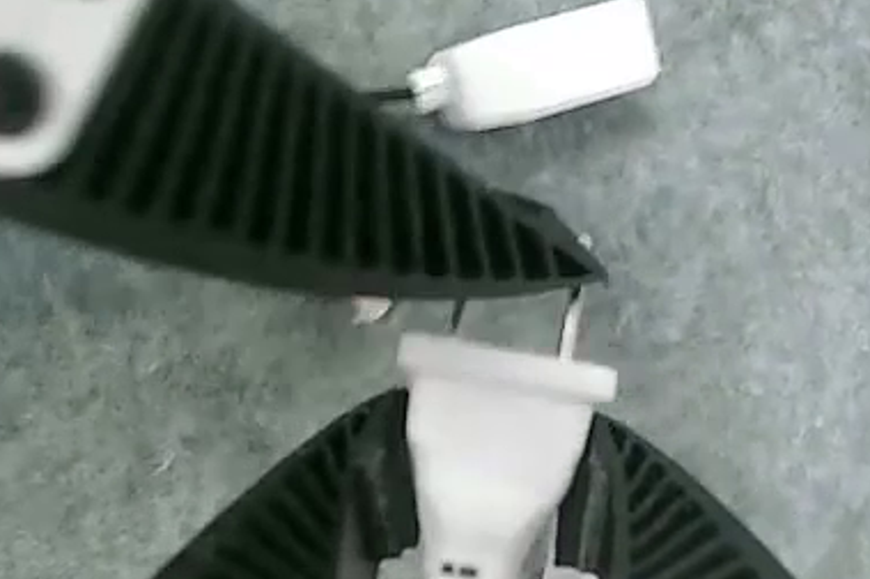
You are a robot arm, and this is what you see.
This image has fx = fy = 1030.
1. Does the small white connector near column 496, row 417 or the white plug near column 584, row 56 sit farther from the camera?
white plug
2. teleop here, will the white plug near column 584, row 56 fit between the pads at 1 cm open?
no
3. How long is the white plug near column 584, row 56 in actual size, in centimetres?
5.8
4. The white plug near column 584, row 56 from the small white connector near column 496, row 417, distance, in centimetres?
13.2
